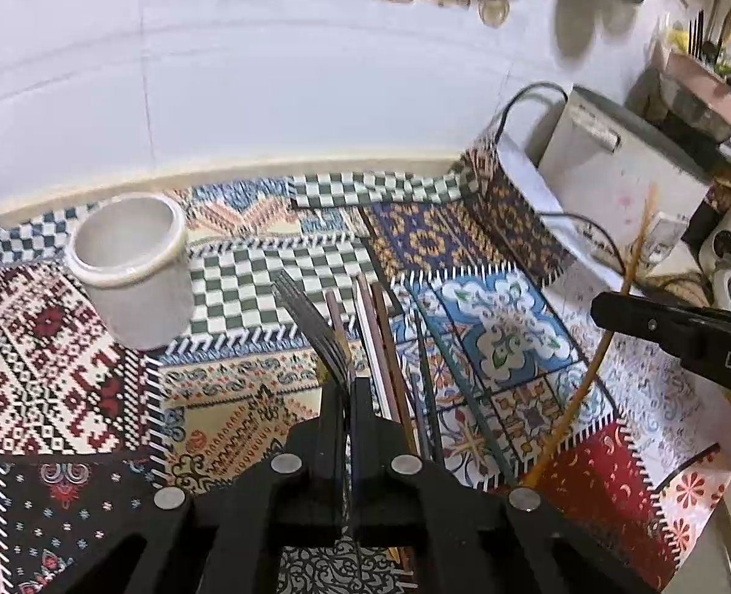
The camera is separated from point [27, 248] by 11.2 in.
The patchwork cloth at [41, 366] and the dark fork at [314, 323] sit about 10.6 in from each other.
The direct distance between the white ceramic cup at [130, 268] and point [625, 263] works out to 21.1 in.
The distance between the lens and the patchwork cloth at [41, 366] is 8.8 in.
